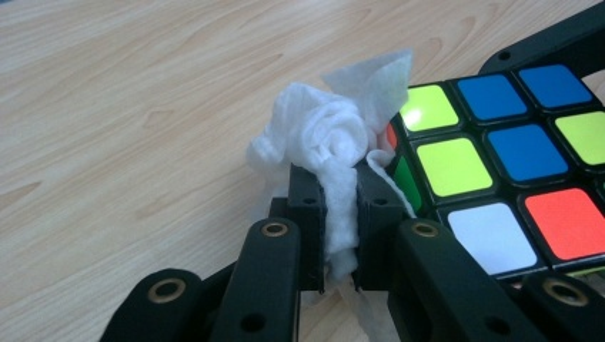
Range to the crumpled white wipe seen at (331, 147)? In meters, please.
Answer: Roughly 0.096m.
Is the gap between the camera and the spot at (39, 90) smaller than 0.3m?
Answer: Yes.
checking depth order, the spot at (588, 210) or the spot at (223, 97) nearer the camera?
Answer: The spot at (588, 210).
Give me the range from the camera to the spot at (520, 254). In meters, please.
Answer: Roughly 0.073m.
What's the camera's distance to the spot at (450, 161)? In meters, please.
Answer: Roughly 0.085m.
From this vantage point, how far off is the spot at (53, 109)? In meters, please.
Answer: Roughly 0.203m.
